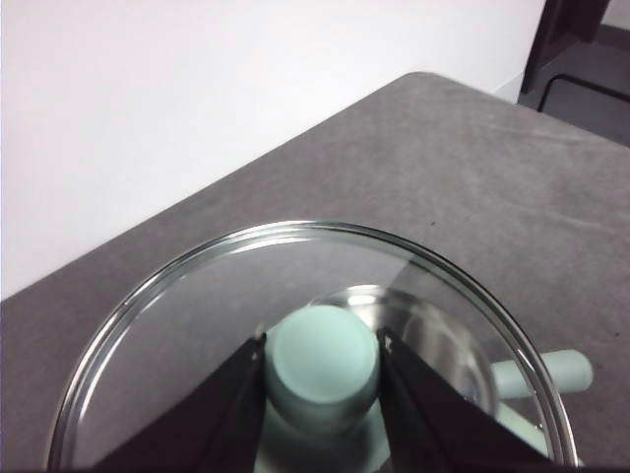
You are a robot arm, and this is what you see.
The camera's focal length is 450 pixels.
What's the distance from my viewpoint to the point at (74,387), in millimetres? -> 143 millimetres
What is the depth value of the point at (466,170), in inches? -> 27.4 inches
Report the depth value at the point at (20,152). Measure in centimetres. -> 45.5 centimetres
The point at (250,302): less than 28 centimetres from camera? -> yes
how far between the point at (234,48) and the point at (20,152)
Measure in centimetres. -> 27.8 centimetres
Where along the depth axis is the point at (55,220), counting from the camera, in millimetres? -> 521 millimetres
